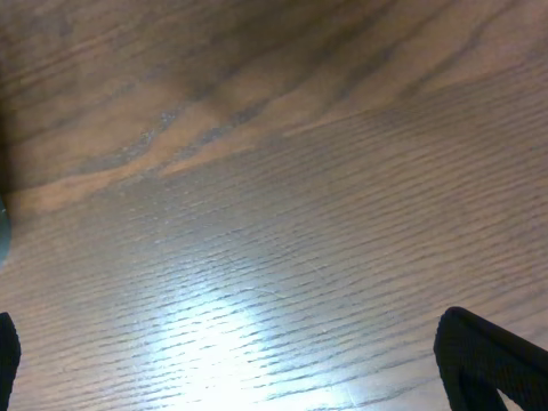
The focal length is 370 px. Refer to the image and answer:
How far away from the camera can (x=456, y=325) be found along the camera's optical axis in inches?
3.31

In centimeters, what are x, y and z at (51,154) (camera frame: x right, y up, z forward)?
(-13.7, 3.1, 21.5)

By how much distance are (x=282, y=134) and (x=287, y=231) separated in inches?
2.18

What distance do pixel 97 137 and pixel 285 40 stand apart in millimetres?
123

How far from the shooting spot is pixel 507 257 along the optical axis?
8.46 inches

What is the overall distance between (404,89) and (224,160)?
0.345 ft

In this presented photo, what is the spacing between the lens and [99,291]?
0.224m

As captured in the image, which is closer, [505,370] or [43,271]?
[505,370]

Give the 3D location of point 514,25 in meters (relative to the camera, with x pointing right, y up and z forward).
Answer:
(0.122, 0.092, 0.201)

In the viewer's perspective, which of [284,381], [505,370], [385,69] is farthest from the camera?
[284,381]

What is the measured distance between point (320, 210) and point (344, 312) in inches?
2.41

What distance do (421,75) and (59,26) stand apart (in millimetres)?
209

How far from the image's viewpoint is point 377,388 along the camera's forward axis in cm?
22.6

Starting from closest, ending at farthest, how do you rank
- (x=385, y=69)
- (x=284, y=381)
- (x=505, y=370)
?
(x=505, y=370) < (x=385, y=69) < (x=284, y=381)

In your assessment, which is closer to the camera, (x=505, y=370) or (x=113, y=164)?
(x=505, y=370)

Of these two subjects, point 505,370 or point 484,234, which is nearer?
point 505,370

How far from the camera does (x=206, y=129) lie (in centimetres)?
21.1

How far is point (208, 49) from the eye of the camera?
0.206 m

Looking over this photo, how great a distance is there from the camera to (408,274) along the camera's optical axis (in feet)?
0.713

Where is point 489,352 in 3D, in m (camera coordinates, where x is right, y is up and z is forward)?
(0.041, -0.028, 0.075)

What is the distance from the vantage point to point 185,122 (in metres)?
0.211

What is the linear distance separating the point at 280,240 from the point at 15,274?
173 millimetres

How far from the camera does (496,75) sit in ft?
0.670
